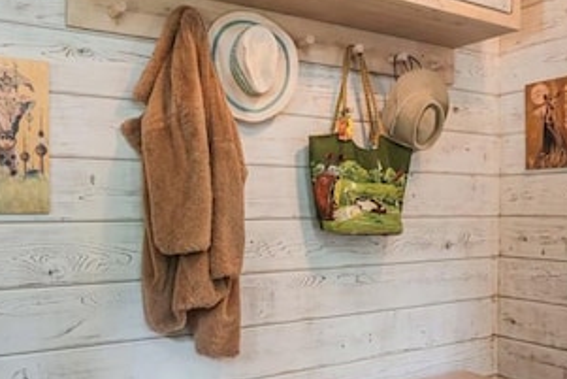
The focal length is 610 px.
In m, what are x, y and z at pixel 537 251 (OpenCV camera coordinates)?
(1.04, 0.25, 2.40)

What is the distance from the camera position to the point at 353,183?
2.05 meters

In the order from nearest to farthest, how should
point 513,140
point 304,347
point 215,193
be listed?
point 215,193 → point 304,347 → point 513,140

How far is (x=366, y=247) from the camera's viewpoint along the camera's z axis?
88.8 inches

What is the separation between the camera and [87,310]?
179 cm

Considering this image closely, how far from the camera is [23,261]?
1710mm

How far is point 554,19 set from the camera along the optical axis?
7.69 feet

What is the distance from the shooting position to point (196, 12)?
6.13 ft

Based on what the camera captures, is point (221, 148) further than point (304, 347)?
No

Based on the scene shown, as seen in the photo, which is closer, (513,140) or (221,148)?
(221,148)

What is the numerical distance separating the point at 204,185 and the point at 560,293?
1.49 m

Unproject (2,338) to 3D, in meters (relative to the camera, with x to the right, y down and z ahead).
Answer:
(-0.74, 0.39, 1.68)

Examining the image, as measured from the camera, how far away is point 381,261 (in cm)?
229

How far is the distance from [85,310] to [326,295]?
0.81m

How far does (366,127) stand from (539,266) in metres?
0.92

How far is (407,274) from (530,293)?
54 cm

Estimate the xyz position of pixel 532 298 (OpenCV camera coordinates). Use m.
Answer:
(1.02, 0.45, 2.42)

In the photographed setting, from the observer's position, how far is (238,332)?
1801 millimetres

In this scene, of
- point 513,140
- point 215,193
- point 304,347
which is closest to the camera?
point 215,193

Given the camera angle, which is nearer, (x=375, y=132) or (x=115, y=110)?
(x=115, y=110)

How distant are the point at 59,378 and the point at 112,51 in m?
0.94

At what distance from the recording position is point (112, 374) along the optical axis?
182cm

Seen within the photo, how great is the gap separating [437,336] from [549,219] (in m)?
0.65
